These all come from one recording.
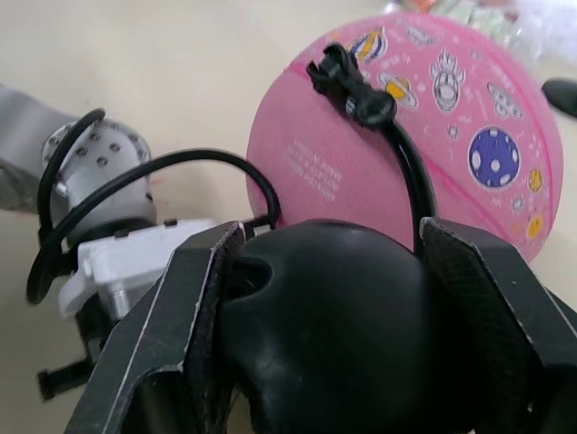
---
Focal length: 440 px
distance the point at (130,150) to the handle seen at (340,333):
207 millimeters
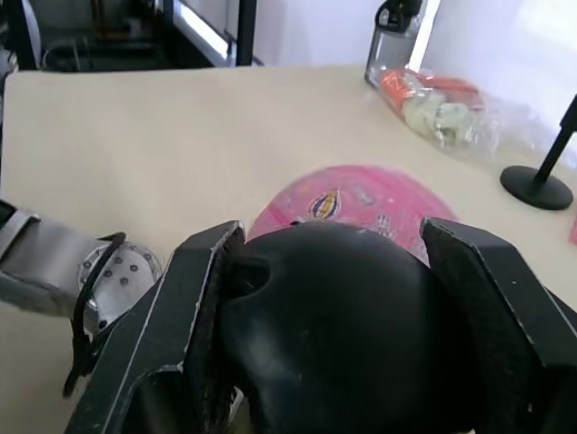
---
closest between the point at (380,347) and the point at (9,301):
The point at (380,347)
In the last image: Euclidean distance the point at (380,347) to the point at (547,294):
26 millimeters
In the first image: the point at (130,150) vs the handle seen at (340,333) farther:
The point at (130,150)
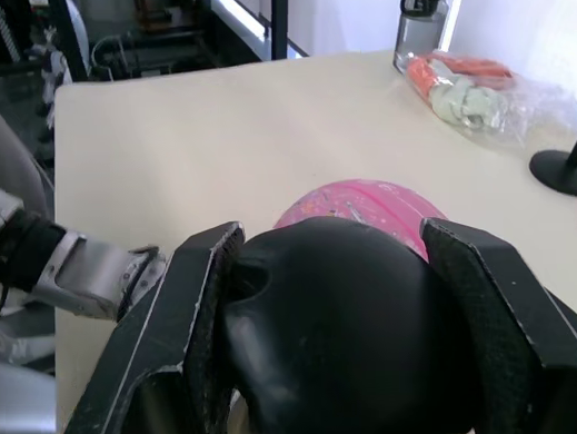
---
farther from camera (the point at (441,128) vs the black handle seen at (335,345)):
The point at (441,128)
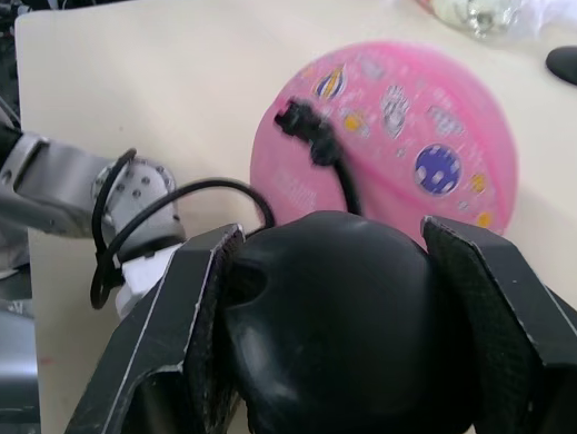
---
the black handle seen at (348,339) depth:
68 millimeters
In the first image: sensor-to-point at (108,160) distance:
230 millimeters
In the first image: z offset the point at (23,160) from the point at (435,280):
140 millimeters
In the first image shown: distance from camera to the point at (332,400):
63 millimeters
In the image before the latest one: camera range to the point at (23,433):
473 millimeters
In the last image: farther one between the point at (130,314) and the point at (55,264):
The point at (55,264)
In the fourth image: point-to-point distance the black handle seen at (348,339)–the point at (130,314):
33 millimeters
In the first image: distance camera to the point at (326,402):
63 millimeters
